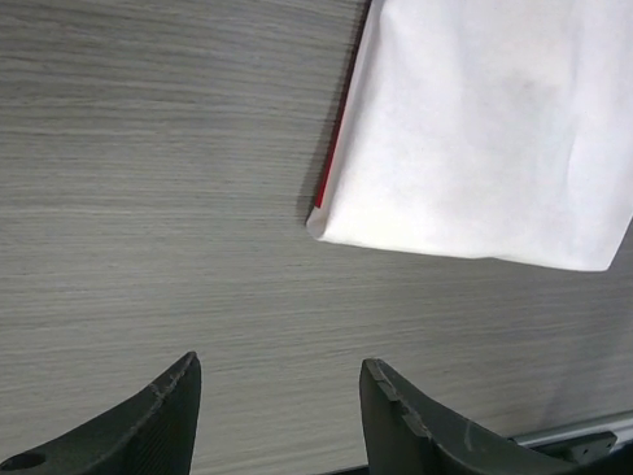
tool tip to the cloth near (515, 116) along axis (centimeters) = 18.3
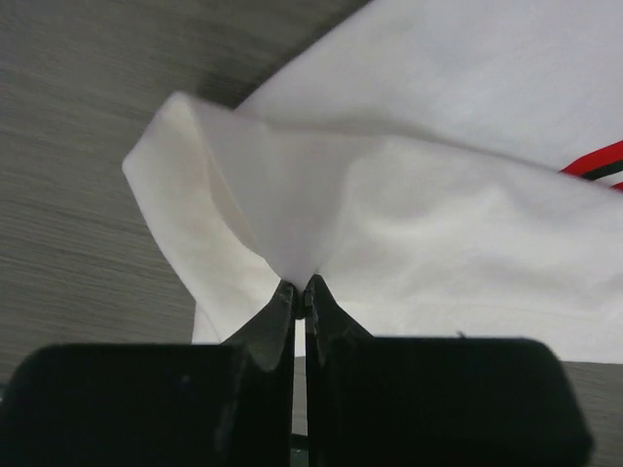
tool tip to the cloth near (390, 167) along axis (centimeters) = 6.9
